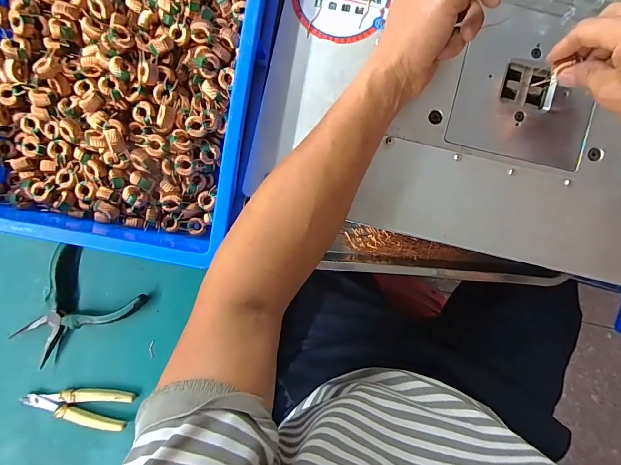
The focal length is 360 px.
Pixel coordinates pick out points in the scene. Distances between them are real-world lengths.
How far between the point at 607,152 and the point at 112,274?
544 mm

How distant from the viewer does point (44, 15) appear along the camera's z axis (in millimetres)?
352

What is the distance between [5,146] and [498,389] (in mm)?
654

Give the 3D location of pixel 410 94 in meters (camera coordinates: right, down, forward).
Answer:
(0.089, -0.124, 0.325)

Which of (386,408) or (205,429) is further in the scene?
(386,408)

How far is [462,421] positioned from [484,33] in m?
0.39

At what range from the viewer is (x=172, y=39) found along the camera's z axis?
346 mm

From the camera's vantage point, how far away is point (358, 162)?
32.2 centimetres

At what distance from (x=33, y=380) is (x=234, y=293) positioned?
295 mm

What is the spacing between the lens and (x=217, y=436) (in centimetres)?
23.4

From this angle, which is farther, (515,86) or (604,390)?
(604,390)

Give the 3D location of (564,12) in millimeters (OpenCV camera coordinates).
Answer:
(241, -209, 344)

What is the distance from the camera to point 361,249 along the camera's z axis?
52.3 centimetres

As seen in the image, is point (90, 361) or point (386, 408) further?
point (90, 361)

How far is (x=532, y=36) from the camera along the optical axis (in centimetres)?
36.1

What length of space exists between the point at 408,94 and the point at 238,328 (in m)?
0.25

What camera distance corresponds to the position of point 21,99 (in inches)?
14.29

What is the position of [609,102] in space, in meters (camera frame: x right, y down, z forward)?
(0.237, -0.103, 0.288)

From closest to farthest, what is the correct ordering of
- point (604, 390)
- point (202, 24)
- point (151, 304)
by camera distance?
1. point (202, 24)
2. point (151, 304)
3. point (604, 390)

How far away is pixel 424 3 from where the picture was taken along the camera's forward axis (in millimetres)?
282

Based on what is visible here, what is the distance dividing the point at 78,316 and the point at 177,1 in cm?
34.2

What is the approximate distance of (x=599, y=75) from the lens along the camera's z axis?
0.30 meters

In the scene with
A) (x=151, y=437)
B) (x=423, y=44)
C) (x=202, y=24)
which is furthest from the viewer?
(x=202, y=24)
